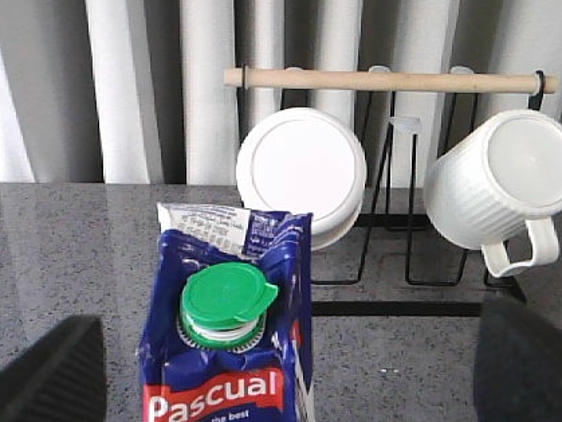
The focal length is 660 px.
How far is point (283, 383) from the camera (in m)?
0.23
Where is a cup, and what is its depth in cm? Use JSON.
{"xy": [499, 184], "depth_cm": 42.3}
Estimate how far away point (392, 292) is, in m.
0.53
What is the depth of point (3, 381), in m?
0.08
